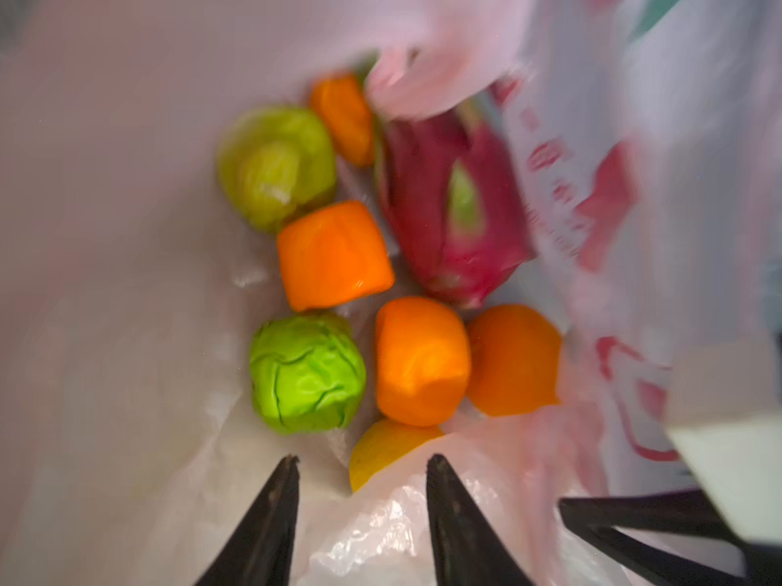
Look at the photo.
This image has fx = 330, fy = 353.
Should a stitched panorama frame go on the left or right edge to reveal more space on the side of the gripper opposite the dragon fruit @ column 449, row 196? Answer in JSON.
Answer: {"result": "left"}
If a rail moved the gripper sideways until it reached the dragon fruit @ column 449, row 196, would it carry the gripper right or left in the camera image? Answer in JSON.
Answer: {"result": "right"}
